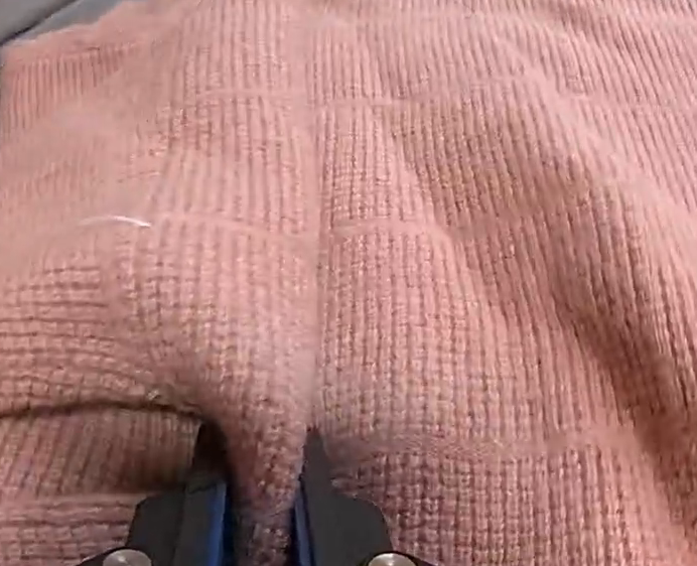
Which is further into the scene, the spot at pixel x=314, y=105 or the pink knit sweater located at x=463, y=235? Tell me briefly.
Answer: I'd go with the spot at pixel x=314, y=105.
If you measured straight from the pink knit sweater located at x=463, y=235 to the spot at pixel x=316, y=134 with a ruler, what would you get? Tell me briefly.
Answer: ~67 mm
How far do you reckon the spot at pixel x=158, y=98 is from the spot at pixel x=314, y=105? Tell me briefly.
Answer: Around 57 mm, point to point.
